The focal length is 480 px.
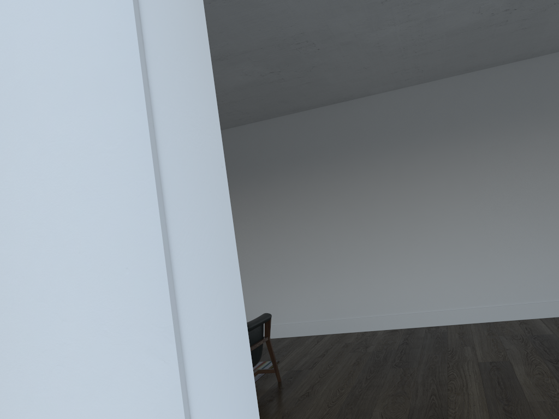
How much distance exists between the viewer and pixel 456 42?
17.0ft

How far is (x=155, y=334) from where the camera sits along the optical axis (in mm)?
1437

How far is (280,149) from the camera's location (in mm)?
7156

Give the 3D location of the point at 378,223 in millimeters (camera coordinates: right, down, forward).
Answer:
(1357, 199, 6665)

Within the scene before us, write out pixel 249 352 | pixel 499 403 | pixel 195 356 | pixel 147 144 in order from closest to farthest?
pixel 195 356 < pixel 249 352 < pixel 147 144 < pixel 499 403

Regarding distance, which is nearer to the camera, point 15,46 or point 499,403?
point 15,46

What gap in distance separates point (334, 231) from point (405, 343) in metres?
1.87

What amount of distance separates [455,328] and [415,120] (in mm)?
2764

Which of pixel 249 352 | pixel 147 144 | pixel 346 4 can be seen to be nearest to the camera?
pixel 249 352

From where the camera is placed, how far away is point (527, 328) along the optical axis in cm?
559

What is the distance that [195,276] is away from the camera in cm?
112

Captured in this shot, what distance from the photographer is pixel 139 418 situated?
1.45 meters

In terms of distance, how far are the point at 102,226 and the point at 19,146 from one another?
434 millimetres

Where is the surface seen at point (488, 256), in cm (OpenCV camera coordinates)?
(267, 60, 620)

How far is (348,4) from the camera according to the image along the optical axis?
396 centimetres

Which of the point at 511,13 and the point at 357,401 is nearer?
the point at 357,401

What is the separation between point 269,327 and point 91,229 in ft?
11.8

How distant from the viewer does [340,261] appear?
6.82 meters

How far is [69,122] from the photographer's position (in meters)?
1.56

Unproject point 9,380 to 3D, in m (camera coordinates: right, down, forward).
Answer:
(-0.91, 0.57, 1.62)

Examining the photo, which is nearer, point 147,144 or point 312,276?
point 147,144

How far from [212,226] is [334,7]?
10.8ft

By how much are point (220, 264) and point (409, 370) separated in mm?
3884
